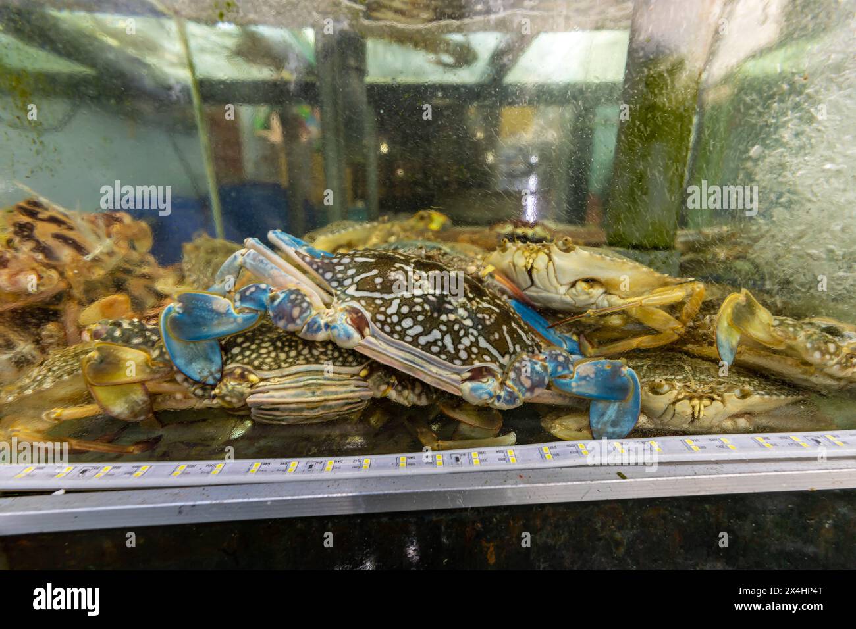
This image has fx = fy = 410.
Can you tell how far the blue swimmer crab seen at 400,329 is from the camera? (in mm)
Roughly 176 mm from the viewpoint.
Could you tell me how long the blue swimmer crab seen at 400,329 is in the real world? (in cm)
Best guess, 20.0 cm.
